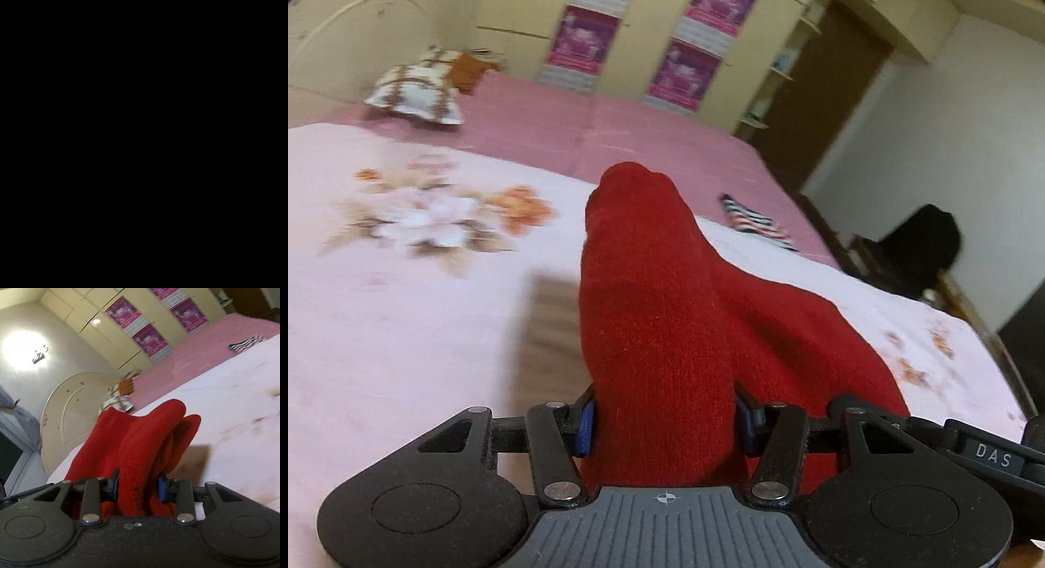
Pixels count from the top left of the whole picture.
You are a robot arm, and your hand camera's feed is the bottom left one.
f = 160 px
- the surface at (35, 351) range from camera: 139 cm
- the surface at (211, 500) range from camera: 7 cm
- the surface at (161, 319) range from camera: 201 cm
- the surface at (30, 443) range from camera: 119 cm
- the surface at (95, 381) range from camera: 207 cm
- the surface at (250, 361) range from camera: 30 cm
